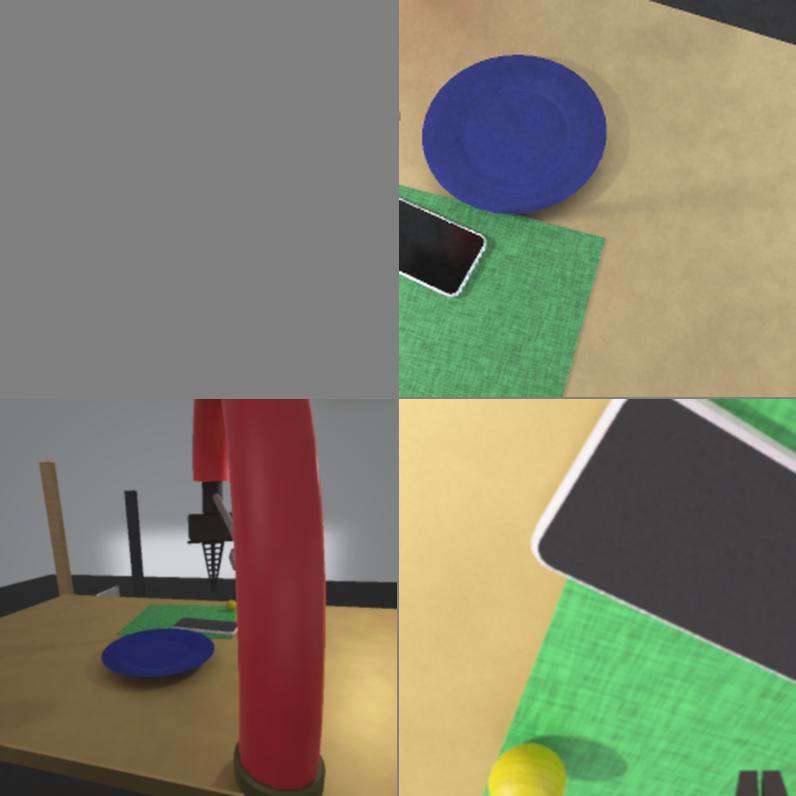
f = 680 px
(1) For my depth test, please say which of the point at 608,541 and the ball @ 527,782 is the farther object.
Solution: the ball @ 527,782
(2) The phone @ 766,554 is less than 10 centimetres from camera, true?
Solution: no
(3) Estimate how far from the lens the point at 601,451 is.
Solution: 18.9 centimetres
